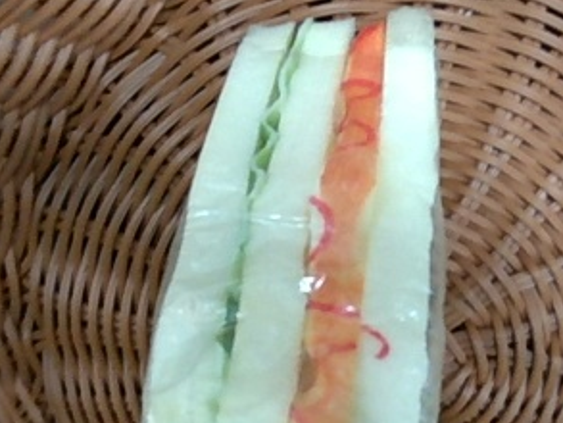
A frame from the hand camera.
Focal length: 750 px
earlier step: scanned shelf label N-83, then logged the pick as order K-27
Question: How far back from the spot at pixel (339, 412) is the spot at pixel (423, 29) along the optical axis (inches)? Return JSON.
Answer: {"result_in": 1.8}

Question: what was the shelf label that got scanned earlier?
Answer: shelf label N-83

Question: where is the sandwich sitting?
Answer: the sandwich is in the wicker basket.

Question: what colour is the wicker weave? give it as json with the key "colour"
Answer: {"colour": "brown"}

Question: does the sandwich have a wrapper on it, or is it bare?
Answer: it has a clear wrapper

